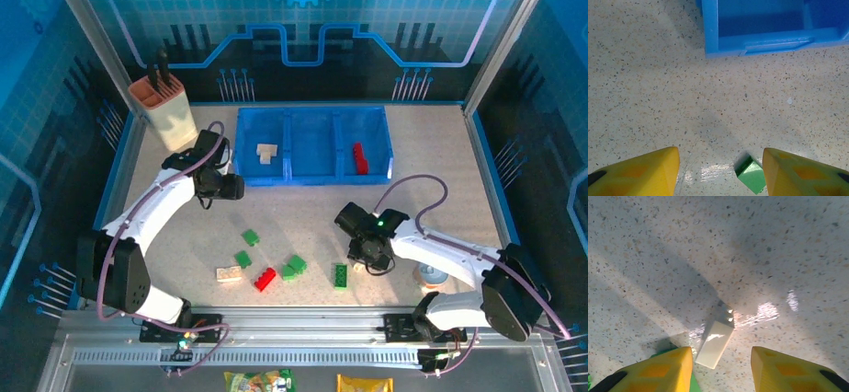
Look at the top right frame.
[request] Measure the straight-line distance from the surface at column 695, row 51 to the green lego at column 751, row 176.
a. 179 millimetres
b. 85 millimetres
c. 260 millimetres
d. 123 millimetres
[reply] a.
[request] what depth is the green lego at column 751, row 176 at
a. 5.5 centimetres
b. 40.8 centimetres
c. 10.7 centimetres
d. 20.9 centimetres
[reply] d.
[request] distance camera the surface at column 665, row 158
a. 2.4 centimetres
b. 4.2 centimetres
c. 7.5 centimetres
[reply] c.
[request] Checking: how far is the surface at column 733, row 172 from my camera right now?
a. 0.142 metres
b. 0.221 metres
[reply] b.
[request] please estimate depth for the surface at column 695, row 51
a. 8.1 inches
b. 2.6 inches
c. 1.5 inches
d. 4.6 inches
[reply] a.
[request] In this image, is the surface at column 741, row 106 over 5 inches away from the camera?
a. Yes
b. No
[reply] a.
